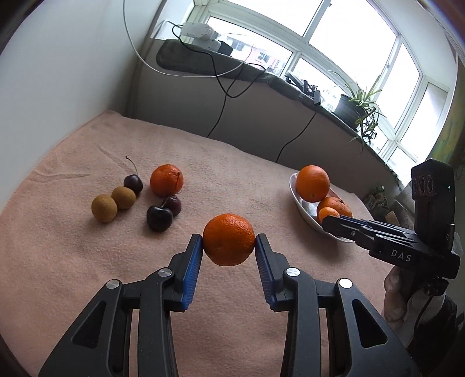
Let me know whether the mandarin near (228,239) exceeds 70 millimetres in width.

no

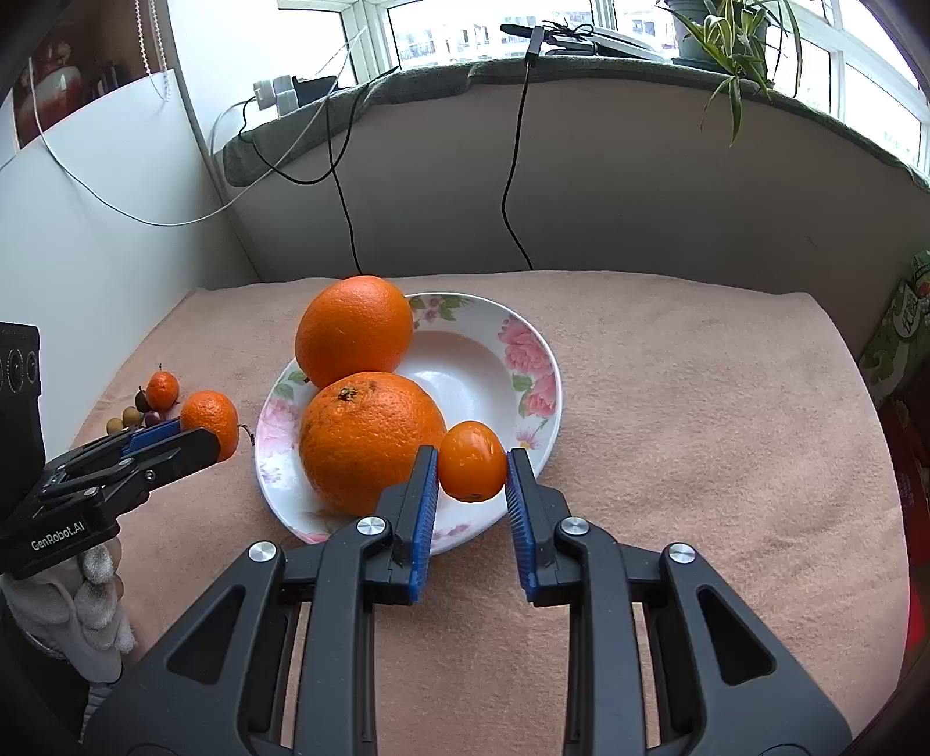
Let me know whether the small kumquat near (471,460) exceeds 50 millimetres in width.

no

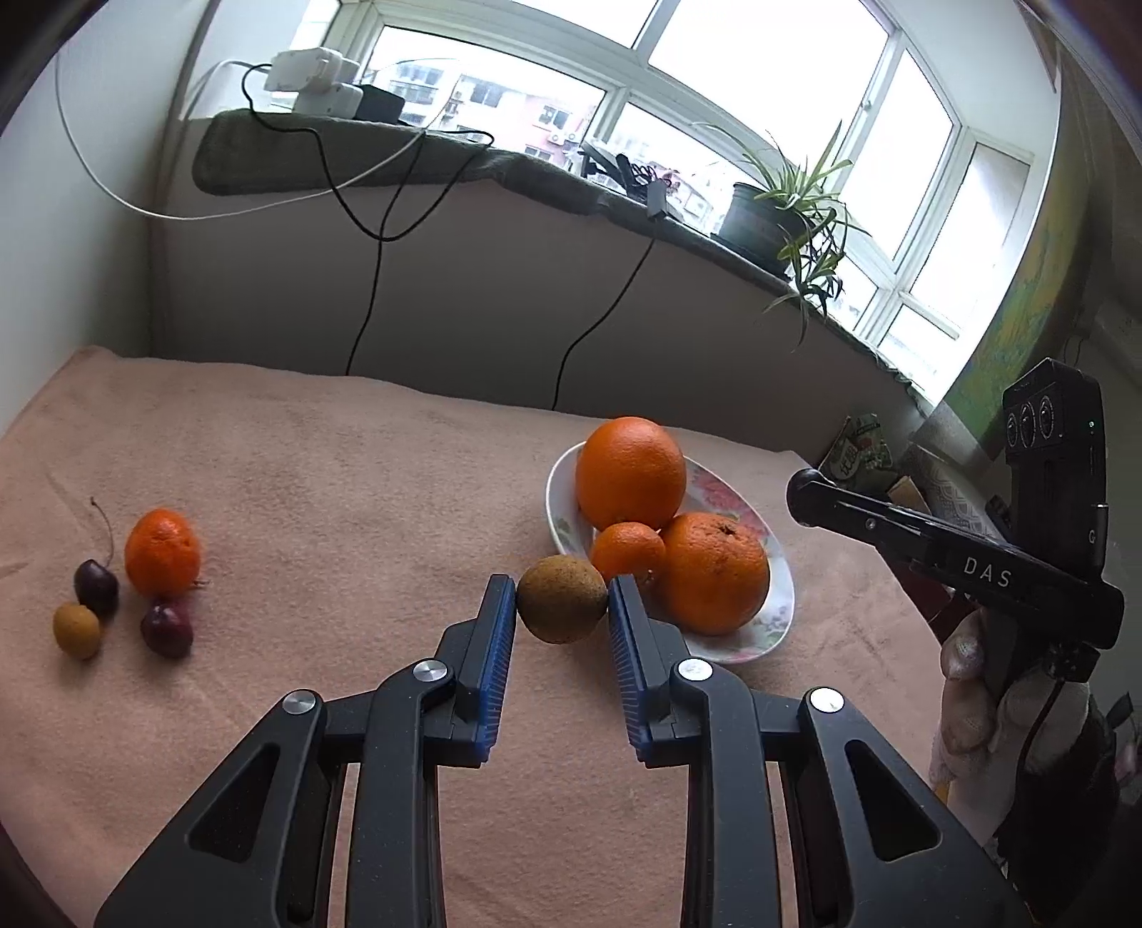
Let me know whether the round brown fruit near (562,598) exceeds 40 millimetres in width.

no

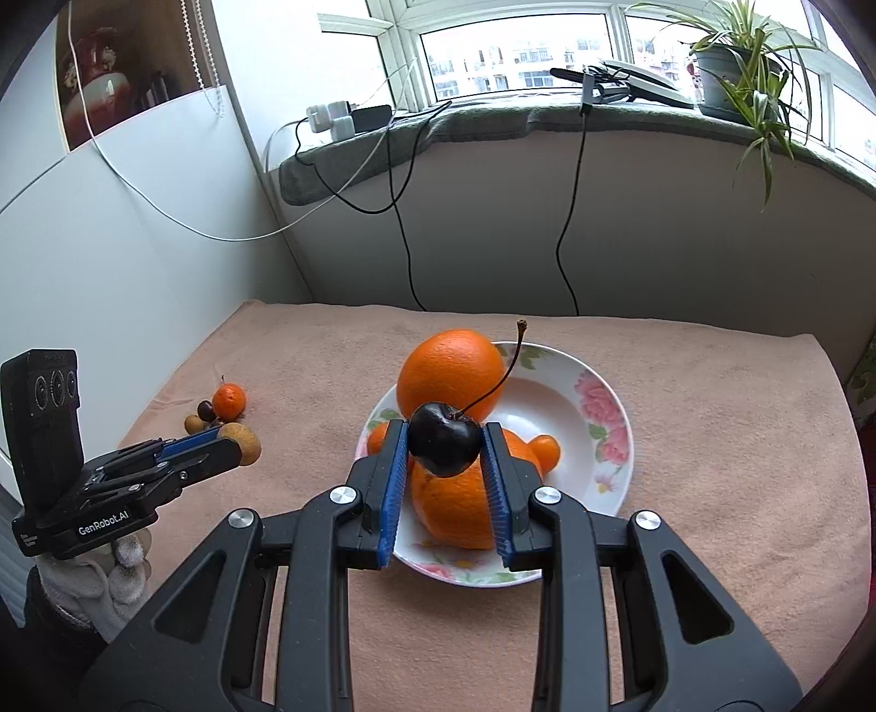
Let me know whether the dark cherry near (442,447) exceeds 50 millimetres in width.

no

